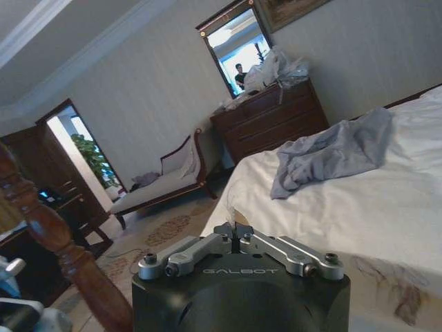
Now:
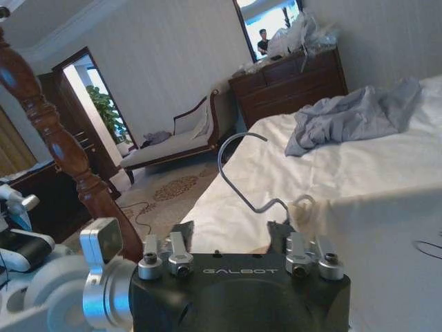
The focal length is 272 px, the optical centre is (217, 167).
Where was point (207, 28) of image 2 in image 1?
[184, 70]
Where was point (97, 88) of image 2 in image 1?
[81, 136]
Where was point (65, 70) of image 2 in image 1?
[48, 122]
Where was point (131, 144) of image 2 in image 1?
[120, 187]
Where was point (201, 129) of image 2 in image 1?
[188, 168]
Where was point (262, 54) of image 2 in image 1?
[241, 88]
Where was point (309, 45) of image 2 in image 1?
[283, 79]
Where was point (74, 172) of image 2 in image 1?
[56, 247]
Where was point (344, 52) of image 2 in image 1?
[317, 82]
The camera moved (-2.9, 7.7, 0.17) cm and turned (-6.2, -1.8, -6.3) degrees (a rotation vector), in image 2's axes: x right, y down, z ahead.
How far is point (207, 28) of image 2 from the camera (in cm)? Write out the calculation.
Match in image 1: (184, 70)
Lens distortion: small
Corrected for the turn = (184, 70) rotated by (6.2, 1.8, 6.3) degrees = (204, 33)
Parallax in y = 33 - 28 = 5 px, too small to triangulate
Estimated depth: about 338.4 cm
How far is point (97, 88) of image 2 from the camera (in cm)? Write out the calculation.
Match in image 1: (81, 136)
Lens distortion: small
Corrected for the turn = (81, 136) rotated by (6.2, 1.8, 6.3) degrees = (95, 92)
Parallax in y = 92 - 88 = 4 px, too small to triangulate
Estimated depth: about 537.5 cm
